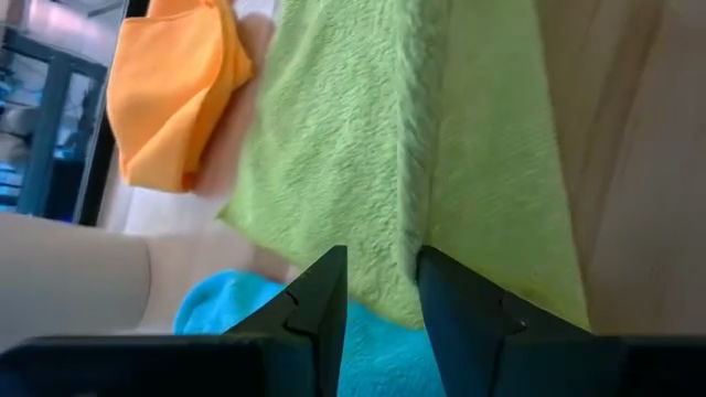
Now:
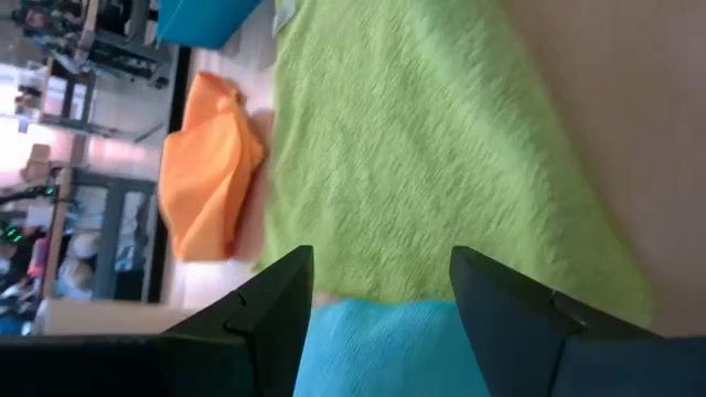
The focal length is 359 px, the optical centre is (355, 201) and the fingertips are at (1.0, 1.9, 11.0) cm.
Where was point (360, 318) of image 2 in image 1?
[363, 335]
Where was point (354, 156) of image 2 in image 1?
[380, 112]
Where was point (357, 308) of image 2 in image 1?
[362, 321]
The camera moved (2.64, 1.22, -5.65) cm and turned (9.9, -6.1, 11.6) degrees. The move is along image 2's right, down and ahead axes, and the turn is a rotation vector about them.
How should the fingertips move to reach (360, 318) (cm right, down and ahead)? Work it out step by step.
In image 1: (363, 335)
Lens distortion: small
Corrected for the turn = (363, 335) rotated by (-9.9, 6.1, -11.6) degrees = (440, 404)
Shift in y = 404 − 318 = 86 px
Pixels from centre = 404 − 201 = 203 px
Depth = (focal length × move down − pixels from centre × move ahead) ÷ shift = (359 × 1.22 − 203 × (-5.65)) ÷ 86 = (437.98 − (-1146.95)) ÷ 86 = 1584.93 ÷ 86 = 18.4 cm
Right of the camera = (x − centre x) × depth ÷ focal length = (360 − 355) × 18.4 ÷ 359 = 0.3 cm
Down from the camera = (y − centre y) × depth ÷ focal length = (318 − 201) × 18.4 ÷ 359 = 6.0 cm
From the fingertips = (right, down, depth) − fingertips = (0.3, 6.0, 18.4) − (1.0, 1.9, 11.0) = (-0.7, 4.1, 7.4) cm
If I closed now, would that point be between the fingertips? no
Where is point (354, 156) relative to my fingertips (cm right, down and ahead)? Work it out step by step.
In image 1: (380, 112)
Lens distortion: small
Corrected for the turn = (380, 112) rotated by (-9.9, 6.1, -11.6) degrees = (405, 168)
Shift in x = 405 − 354 = 51 px
Pixels from centre = 405 − 355 = 50 px
Depth = (focal length × move right − pixels from centre × move ahead) ÷ shift = (359 × 2.64 − 50 × (-5.65)) ÷ 51 = (947.76 − (-282.5)) ÷ 51 = 1230.26 ÷ 51 = 24.1 cm
Right of the camera = (x − centre x) × depth ÷ focal length = (354 − 355) × 24.1 ÷ 359 = -0.1 cm
Down from the camera = (y − centre y) × depth ÷ focal length = (156 − 201) × 24.1 ÷ 359 = -3.0 cm
From the fingertips = (right, down, depth) − fingertips = (-0.1, -3.0, 24.1) − (1.0, 1.9, 11.0) = (-1.1, -4.9, 13.1) cm
If I closed now, would that point be between the fingertips? no
